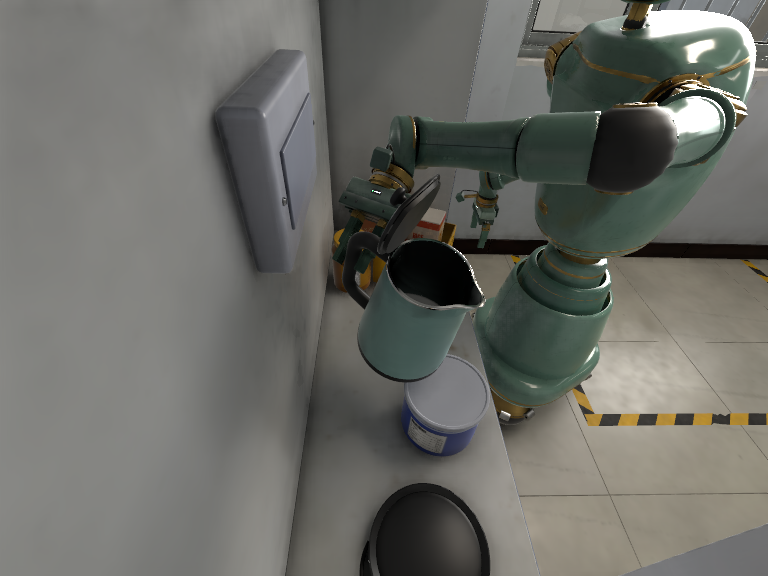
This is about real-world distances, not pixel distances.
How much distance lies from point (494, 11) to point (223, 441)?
5.444ft

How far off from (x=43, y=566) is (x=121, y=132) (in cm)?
17.7

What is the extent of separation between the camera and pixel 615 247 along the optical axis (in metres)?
0.841

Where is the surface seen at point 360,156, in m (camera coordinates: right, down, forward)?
(-0.066, -0.371, 0.998)

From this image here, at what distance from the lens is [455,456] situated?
2.135 feet

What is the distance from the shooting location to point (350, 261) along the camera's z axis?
0.545m

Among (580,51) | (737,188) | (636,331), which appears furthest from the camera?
(737,188)

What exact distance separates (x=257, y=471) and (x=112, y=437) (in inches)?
9.95

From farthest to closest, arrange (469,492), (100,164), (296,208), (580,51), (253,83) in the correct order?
(580,51), (469,492), (296,208), (253,83), (100,164)

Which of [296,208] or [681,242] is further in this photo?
[681,242]

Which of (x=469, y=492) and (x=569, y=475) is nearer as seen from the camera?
(x=469, y=492)

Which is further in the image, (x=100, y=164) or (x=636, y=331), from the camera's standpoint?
(x=636, y=331)

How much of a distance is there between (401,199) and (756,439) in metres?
1.797

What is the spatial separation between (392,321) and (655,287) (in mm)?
2099

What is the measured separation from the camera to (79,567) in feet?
0.473

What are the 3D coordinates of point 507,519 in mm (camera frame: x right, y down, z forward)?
(202, 379, 580)

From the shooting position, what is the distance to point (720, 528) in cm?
111.8

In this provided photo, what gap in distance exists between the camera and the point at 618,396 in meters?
1.449

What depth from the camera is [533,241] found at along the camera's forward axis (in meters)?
2.057

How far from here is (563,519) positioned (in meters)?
1.119

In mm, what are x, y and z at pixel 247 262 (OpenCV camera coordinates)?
(-131, -24, 339)

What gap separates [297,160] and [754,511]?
68.90 inches

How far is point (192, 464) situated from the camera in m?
0.237
